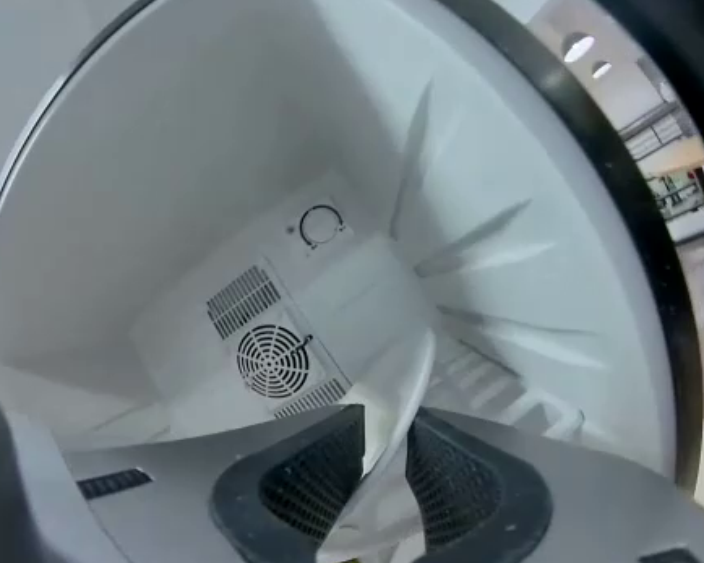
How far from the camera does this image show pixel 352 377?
244mm

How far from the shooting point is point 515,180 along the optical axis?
50 mm

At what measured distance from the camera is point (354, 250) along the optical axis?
245 millimetres

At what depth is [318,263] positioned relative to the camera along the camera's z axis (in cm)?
24.9

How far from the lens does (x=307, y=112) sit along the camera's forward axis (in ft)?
0.500

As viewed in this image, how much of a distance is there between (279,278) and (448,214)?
0.650 ft

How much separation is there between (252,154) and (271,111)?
1.59 inches

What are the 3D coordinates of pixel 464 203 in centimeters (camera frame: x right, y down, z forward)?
(3.8, -2.7, 7.7)

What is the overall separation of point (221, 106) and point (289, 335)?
0.203m

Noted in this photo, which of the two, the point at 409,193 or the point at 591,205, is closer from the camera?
the point at 591,205

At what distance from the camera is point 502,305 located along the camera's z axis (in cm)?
9.3

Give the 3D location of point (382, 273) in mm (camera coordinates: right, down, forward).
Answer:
(30, -8, 241)

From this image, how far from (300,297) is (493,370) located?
18.8 cm

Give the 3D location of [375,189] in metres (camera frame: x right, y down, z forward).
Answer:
(0.016, -0.066, 0.169)

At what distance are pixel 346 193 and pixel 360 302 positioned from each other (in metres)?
0.112

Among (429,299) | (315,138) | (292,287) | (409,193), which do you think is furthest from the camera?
(292,287)

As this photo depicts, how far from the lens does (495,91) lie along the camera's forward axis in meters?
0.039

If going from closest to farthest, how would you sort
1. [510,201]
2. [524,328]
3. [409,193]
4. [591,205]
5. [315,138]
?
[591,205] < [510,201] < [524,328] < [409,193] < [315,138]

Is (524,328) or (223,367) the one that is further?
(223,367)

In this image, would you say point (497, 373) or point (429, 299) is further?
point (429, 299)

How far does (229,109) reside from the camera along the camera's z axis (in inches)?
4.92

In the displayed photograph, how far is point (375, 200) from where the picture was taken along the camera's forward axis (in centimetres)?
19.1

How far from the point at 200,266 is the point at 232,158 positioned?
143 mm
